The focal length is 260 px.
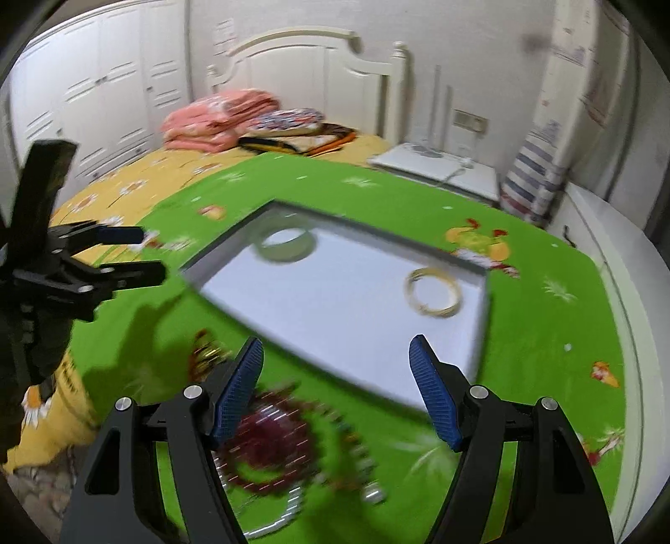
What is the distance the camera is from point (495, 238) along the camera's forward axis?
34.1 centimetres

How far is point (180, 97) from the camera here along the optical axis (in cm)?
159.5

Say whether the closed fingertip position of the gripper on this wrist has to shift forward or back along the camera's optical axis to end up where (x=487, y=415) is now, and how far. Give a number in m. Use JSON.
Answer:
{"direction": "back", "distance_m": 0.069}

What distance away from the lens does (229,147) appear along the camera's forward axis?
1.17m

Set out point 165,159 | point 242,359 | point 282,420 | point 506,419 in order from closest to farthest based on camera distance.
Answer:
point 506,419 → point 242,359 → point 282,420 → point 165,159

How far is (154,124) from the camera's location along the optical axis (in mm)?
1533

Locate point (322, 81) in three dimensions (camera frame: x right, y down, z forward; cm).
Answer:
(-8.4, -110.0, 115.4)

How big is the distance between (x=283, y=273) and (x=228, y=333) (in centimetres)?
9.0

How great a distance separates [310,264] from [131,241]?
204mm

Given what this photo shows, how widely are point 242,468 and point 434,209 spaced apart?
42.3 cm

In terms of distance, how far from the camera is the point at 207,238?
0.33m

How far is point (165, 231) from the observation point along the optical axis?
0.35m

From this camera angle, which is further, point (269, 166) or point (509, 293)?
point (269, 166)

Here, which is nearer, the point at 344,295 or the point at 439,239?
the point at 344,295

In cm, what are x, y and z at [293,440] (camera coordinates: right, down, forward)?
(-2.9, 10.9, 14.5)

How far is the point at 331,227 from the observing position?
32.0cm

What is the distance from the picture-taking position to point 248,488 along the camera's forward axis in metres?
0.13

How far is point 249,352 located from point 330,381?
112mm

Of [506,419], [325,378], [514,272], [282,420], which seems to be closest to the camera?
[506,419]

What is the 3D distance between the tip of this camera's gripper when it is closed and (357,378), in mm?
83

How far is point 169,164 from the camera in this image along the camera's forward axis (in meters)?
1.11

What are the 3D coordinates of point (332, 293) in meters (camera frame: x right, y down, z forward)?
(-0.005, 0.017, 0.261)

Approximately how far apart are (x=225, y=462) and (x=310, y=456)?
0.07m

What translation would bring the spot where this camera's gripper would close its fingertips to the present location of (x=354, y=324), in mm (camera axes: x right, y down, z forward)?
(14, 7, 105)

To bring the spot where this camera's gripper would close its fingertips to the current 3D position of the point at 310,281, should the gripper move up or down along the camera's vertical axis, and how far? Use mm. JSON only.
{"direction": "up", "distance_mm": 32}

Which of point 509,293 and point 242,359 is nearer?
point 242,359

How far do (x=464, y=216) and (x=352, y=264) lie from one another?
0.23 m
